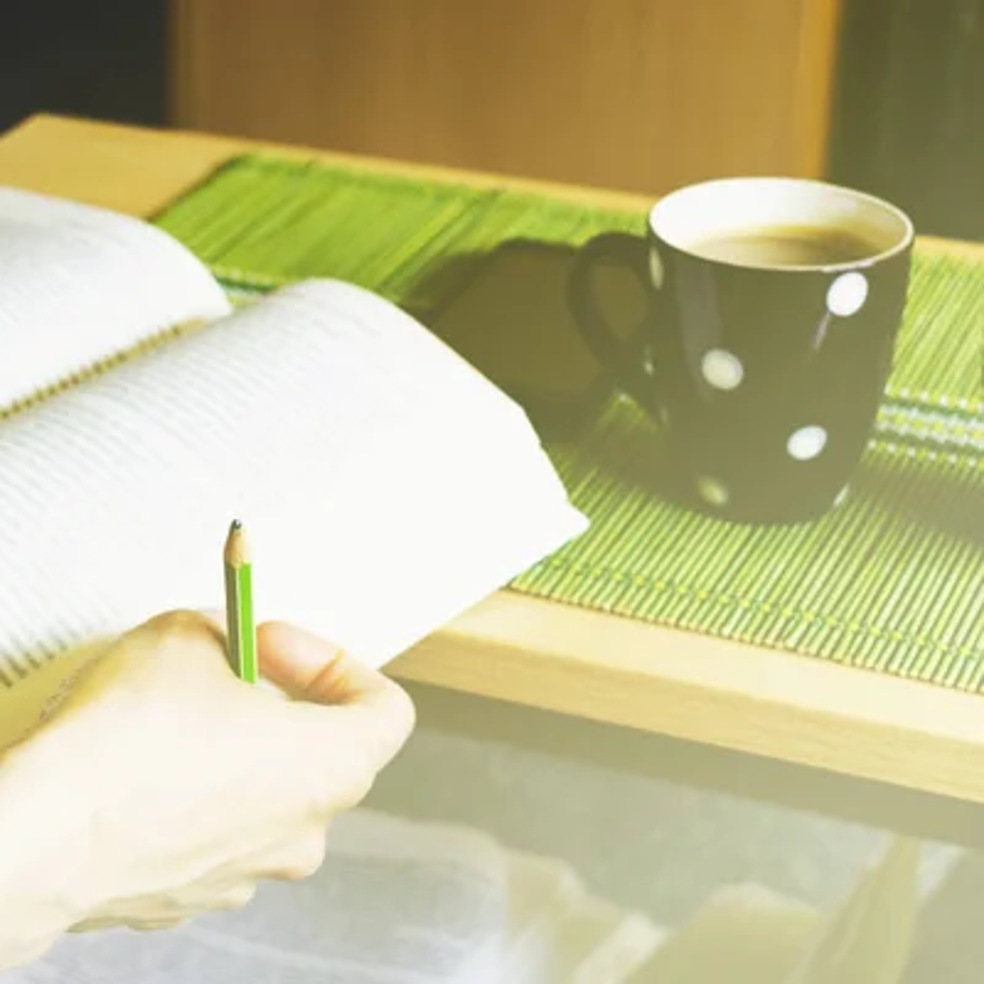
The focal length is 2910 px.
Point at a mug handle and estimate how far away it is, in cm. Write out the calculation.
Location: (596, 321)
Edges: (599, 237), (653, 416)
Apparent span = sqrt((653 - 599)^2 + (416 - 237)^2) = 187 px
Physical span: about 5.8 cm
Depth = focal length * physical span / apparent span = 2910 * 5.8 / 187 = 90.3 cm
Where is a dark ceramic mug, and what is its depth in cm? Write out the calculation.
Location: (756, 335)
Edges: (751, 178), (763, 520)
Apparent span = sqrt((763 - 751)^2 + (520 - 178)^2) = 342 px
Physical span: about 10.0 cm
Depth = focal length * physical span / apparent span = 2910 * 10.0 / 342 = 85.1 cm
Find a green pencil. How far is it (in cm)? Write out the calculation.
Location: (239, 603)
Edges: (234, 520), (247, 682)
Apparent span = sqrt((247 - 234)^2 + (682 - 520)^2) = 163 px
Physical span: about 4.3 cm
Depth = focal length * physical span / apparent span = 2910 * 4.3 / 163 = 76.8 cm
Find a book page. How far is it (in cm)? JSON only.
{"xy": [161, 505], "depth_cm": 82.2}
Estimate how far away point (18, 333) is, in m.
0.929
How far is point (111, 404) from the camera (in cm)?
86.0
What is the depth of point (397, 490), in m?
0.846
